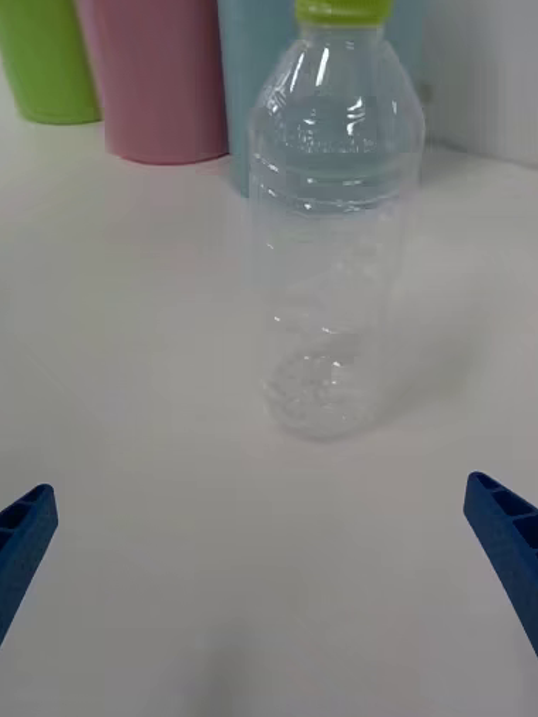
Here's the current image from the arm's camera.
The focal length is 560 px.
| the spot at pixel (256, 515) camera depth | 256 mm |
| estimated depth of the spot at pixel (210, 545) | 246 mm |
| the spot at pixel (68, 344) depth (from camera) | 339 mm |
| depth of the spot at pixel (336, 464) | 276 mm |
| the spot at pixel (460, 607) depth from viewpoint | 227 mm |
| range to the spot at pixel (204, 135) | 501 mm |
